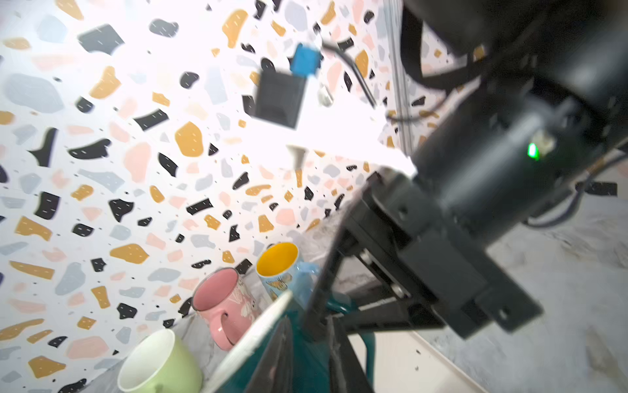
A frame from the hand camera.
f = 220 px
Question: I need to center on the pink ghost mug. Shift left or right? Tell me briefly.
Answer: Easy: left.

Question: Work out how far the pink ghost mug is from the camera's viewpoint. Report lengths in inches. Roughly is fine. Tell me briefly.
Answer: Roughly 14 inches from the viewpoint.

